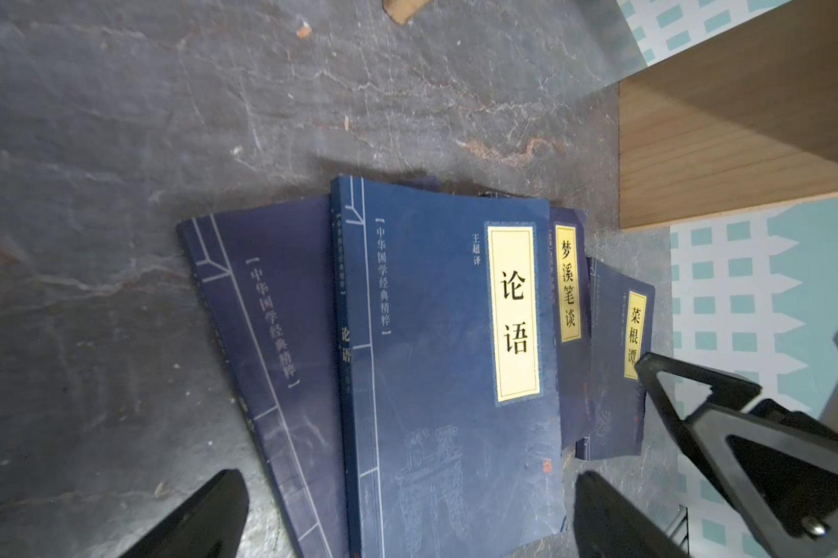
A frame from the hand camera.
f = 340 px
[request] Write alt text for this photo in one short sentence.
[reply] Several dark blue Chinese books lie overlapping on a grey, marbled surface near a gripper.
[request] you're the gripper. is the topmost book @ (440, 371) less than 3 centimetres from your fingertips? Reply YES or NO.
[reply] NO.
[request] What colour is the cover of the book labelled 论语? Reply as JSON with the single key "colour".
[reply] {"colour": "blue"}
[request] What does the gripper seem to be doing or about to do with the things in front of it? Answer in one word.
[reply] Grasping
